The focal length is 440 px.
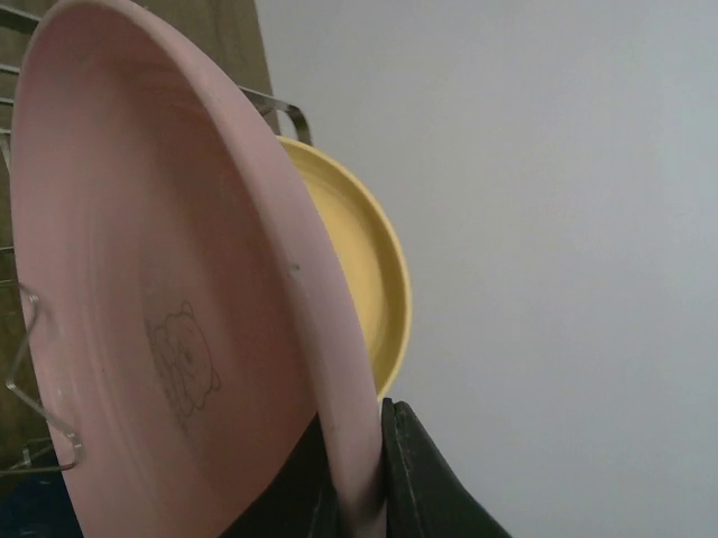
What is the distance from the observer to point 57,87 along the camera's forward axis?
13.9 centimetres

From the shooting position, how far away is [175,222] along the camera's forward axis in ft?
0.474

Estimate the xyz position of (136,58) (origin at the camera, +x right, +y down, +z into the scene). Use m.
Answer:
(-0.061, -0.058, 0.120)

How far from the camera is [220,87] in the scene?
7.6 cm

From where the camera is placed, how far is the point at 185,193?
0.138 meters

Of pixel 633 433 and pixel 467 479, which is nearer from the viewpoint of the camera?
pixel 633 433

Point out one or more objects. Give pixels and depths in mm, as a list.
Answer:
- yellow plate (359, 270): 272 mm
- pink plate (169, 337): 157 mm

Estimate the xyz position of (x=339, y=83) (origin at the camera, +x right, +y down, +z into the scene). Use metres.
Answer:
(-0.020, -0.216, 0.508)

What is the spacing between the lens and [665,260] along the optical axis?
1.399 ft

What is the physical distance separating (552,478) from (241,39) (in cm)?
62.4

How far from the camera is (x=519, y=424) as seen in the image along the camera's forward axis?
0.518 metres

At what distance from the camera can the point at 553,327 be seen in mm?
480

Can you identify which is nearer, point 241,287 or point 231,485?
point 241,287

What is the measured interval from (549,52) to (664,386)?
36.1 centimetres

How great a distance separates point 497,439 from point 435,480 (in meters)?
0.532

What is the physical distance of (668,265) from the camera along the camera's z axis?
0.426 meters

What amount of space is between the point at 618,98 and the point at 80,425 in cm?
48.7
